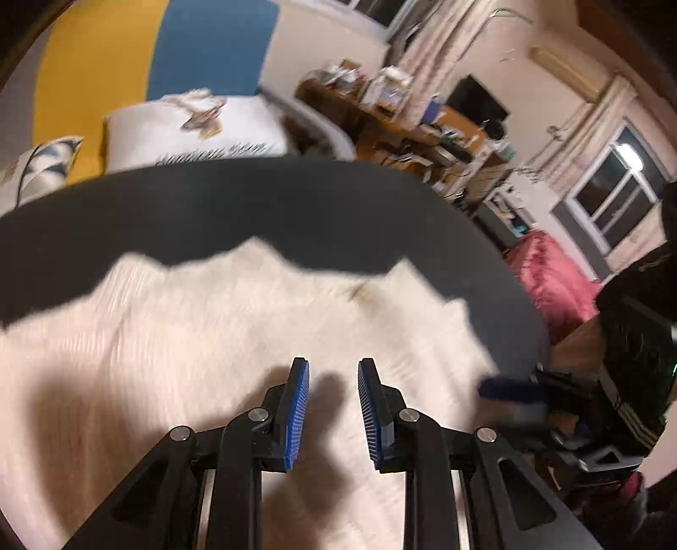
camera-to-surface at <129, 196> minus camera-to-surface at <385, 403>?
A) 3 cm
B) 5 cm
C) 7 cm
D) 11 cm
D
Distance from camera to the surface at <129, 227>: does it exceed 41 cm?
A) Yes
B) No
B
Distance of the surface at <385, 403> relative to the surface at <335, 194>?
A) 60 cm
B) 32 cm
B
Looking at this photo, what's the depth of the surface at <199, 152>?
A) 32 cm
B) 49 cm
B
distance camera the surface at <203, 129>
A) 49 cm
B) 13 cm
C) 25 cm
A
How far apart, point to point, are the surface at <203, 129> and the surface at <129, 227>?
A) 48 cm
B) 28 cm
A
The surface at <335, 194> or the surface at <312, 258>: which one is farther away from the camera?
A) the surface at <312, 258>
B) the surface at <335, 194>
B
Give the 3D distance separating the surface at <312, 258> and the surface at <199, 152>.
A) 90 cm
B) 49 cm
B
